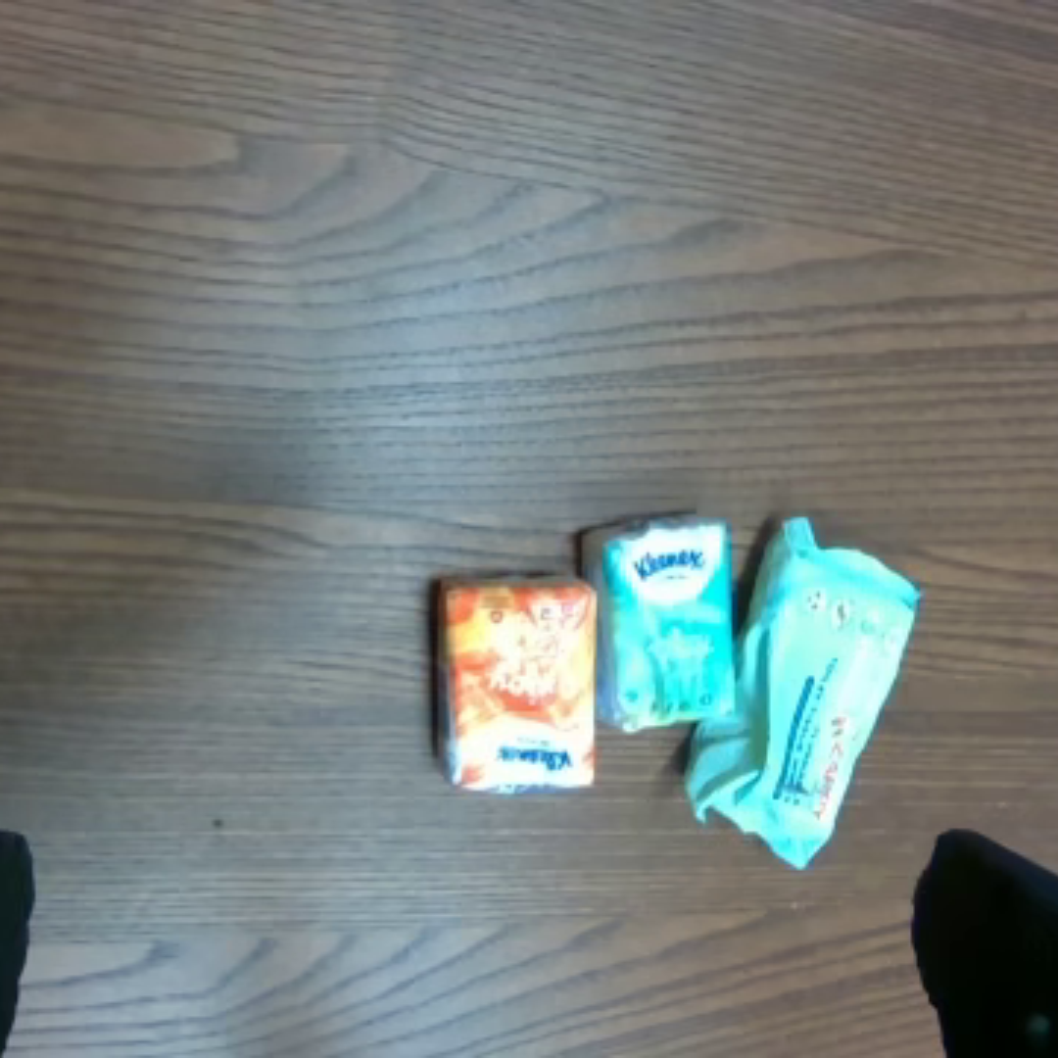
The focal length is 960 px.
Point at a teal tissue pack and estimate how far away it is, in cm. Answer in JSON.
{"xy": [653, 559], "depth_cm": 34.0}
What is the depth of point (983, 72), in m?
0.38
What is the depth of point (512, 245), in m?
0.34
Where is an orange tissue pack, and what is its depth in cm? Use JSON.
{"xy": [515, 627], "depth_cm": 32.8}
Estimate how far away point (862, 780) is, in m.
0.41
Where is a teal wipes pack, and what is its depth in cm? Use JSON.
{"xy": [830, 606], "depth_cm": 36.8}
